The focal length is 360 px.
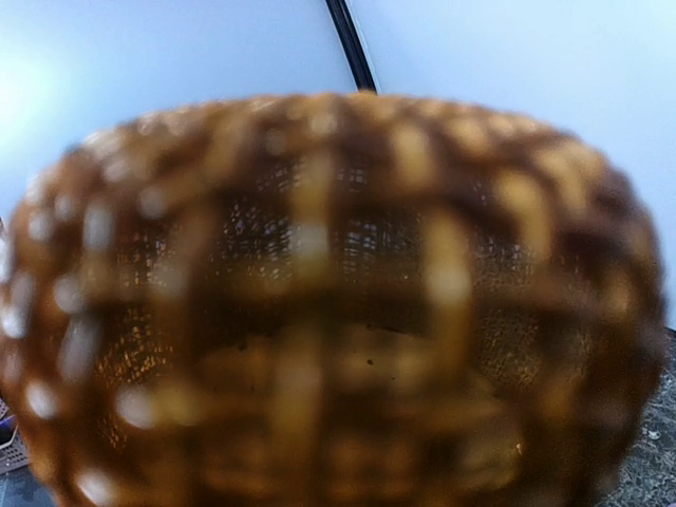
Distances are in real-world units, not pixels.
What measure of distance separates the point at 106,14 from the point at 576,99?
78.2cm

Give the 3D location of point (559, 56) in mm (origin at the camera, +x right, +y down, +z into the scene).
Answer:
(312, -267, 369)

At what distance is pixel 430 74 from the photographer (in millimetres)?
593

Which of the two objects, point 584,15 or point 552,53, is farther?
point 552,53

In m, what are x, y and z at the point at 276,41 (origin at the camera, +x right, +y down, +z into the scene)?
(-0.105, -0.431, 0.642)

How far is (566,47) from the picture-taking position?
0.35 m

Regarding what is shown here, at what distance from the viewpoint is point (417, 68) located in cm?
61.0

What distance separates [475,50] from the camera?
48.2cm

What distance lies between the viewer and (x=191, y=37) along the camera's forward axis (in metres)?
0.56

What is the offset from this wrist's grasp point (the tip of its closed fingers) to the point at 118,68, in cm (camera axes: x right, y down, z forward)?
(-37.7, -38.7, 42.4)

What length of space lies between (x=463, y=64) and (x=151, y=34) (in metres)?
0.56

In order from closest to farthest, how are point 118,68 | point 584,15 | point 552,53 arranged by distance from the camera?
point 584,15, point 552,53, point 118,68

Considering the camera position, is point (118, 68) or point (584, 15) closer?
point (584, 15)

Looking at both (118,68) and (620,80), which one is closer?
(620,80)

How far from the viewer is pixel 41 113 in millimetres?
469

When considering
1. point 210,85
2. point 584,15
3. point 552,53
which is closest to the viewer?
point 584,15

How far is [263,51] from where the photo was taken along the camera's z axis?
63.7 cm

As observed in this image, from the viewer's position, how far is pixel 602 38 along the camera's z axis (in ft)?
0.99

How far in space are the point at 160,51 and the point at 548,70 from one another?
64.5 centimetres

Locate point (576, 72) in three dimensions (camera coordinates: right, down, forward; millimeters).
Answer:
(330, -242, 361)

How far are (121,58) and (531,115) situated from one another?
0.70 m

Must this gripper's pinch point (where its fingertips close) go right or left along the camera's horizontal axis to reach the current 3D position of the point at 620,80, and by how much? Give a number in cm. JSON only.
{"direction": "right", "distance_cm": 36.3}

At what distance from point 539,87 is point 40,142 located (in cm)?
81.8

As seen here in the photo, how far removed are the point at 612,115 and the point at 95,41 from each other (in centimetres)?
82.5

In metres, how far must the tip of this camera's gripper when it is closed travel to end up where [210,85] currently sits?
0.67

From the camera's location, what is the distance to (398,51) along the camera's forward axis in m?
0.62
